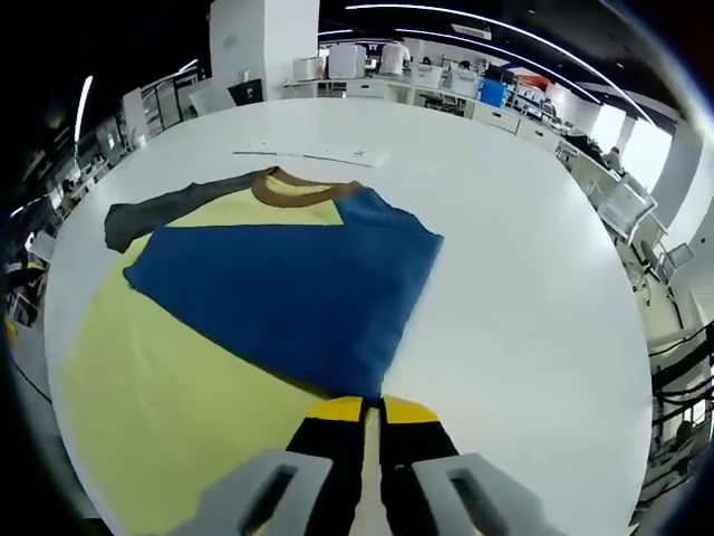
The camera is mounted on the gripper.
(1) What depth would a depth sensor at the camera report for the point at column 479, row 126? A rough figure will do. Tell me briefly.
Solution: 54 cm or so.
(2) So is the point at column 412, row 189 further from the camera than 50 cm, would you say? Return a boolean.
Solution: False
(3) Compute the depth of the point at column 403, row 161 in camera coordinates. A rough figure will do. Answer in a sentence.
Solution: The camera is 31 cm from the point at column 403, row 161.
(4) camera to the point at column 404, row 140 distance pls
A rough figure will do. Tell me briefly.
Solution: Approximately 37 cm.
(5) What depth does the camera see the point at column 279, row 361 at? A rough figure will do. Tell me briefly.
Solution: Estimated at 13 cm.
(6) Can you tell how far the point at column 228, row 202 is from the camera? A rough figure will do. Tell me briefly.
Solution: Around 23 cm.
(7) How much distance lies between the point at column 404, row 140 and the point at column 228, row 202, point to point? A rough figure will do. Tell me briefly.
Solution: About 32 cm.
(8) The point at column 298, row 338: less than 7 cm from camera? Return a boolean.
Solution: False
